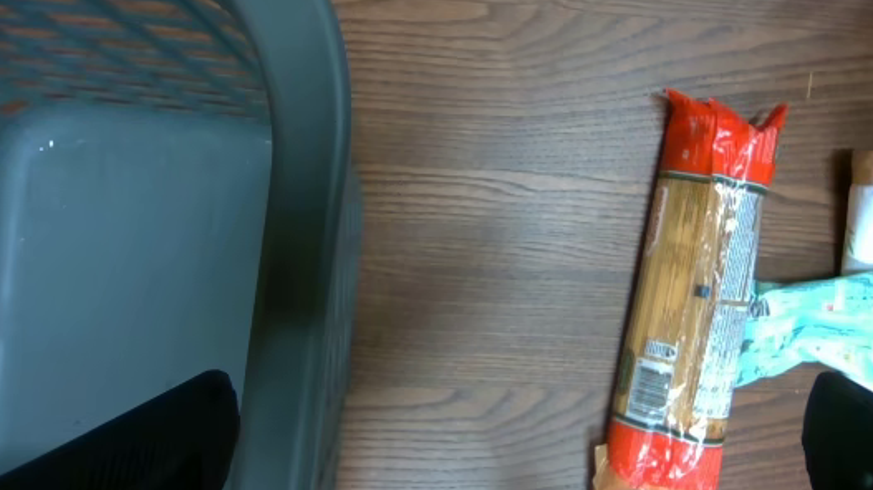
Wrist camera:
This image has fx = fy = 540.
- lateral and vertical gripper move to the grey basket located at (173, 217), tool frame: 23 cm to the left; 9 cm down
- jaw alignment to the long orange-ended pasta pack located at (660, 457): 10 cm to the right; 25 cm down
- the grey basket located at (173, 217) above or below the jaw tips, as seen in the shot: above
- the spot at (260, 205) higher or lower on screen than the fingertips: higher
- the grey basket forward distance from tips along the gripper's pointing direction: 25 cm
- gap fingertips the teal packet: 37 cm
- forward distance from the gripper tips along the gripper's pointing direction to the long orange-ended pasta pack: 19 cm
